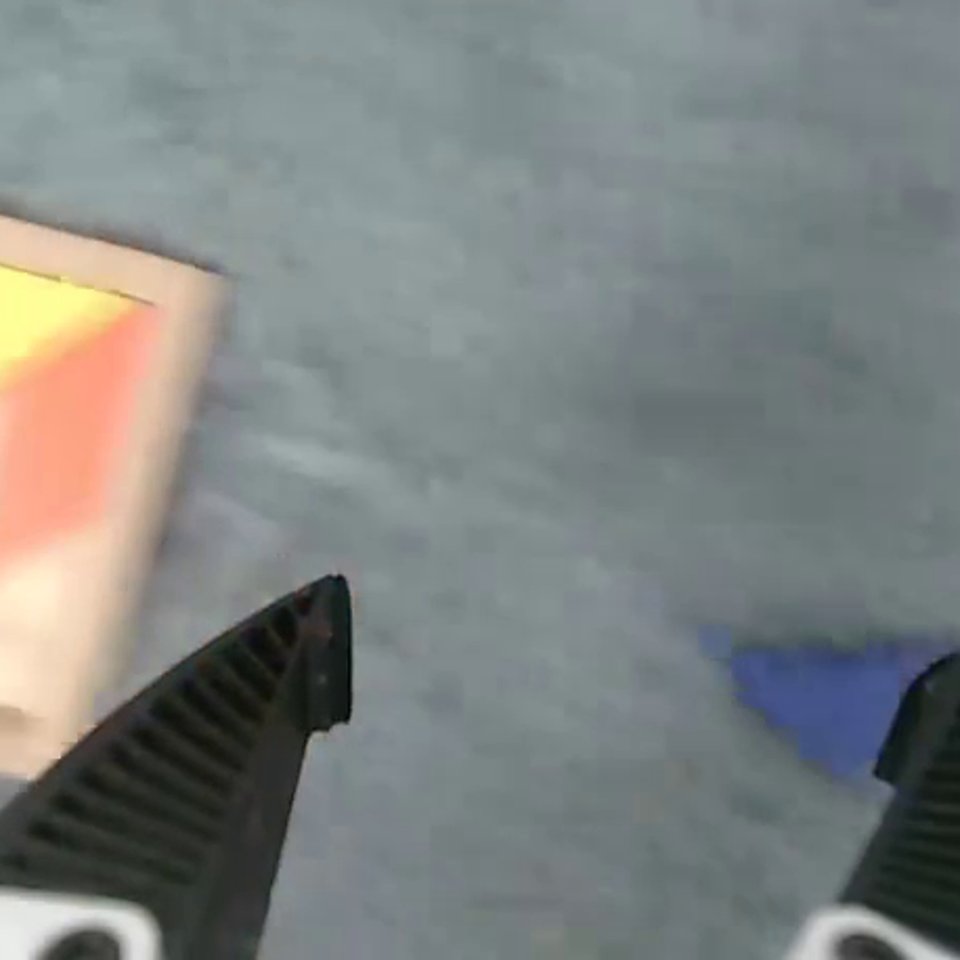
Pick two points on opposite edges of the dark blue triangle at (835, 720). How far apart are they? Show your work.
Real span ≈ 3.1 cm
Opposite edges: (833, 773), (838, 647)
Apparent span = √((838 - 833)² + (773 - 647)²) = 126 px
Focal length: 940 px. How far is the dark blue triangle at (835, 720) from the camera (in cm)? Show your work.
Distance from the camera = focal length · real span / apparent span = 940 · 3.1 / 126 = 23.1 cm
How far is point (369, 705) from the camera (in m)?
0.23
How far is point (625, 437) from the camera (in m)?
0.23
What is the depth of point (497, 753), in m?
0.23
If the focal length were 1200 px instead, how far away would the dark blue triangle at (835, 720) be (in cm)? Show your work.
Distance from the camera = focal length · real span / apparent span = 1200 · 3.1 / 126 = 29.5 cm
